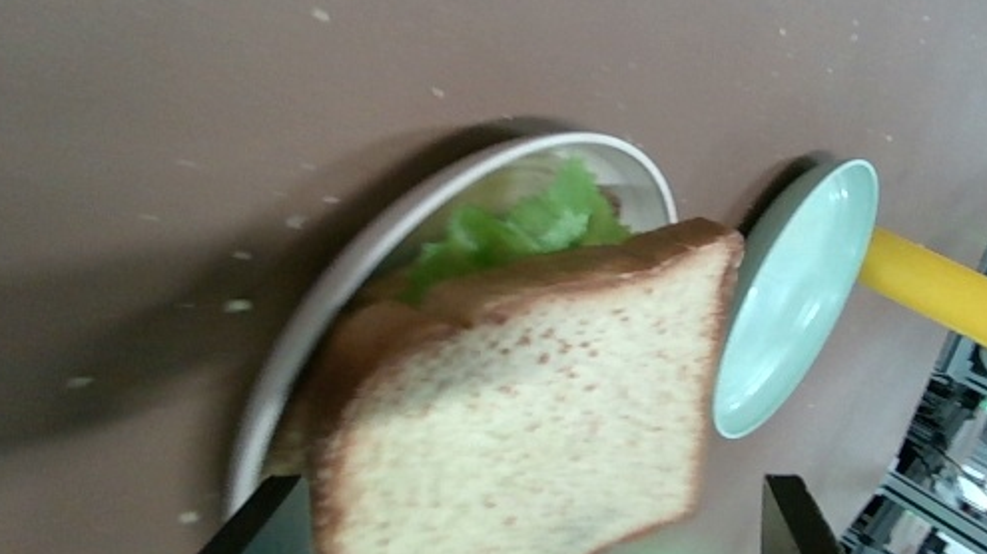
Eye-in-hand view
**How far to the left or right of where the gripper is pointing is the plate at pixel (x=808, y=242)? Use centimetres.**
About 16.4cm right, I think.

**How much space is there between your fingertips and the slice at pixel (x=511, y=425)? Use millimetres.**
About 49mm from the slice at pixel (x=511, y=425).

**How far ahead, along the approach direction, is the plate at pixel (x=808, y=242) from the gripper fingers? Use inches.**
The plate at pixel (x=808, y=242) is 14.8in ahead.

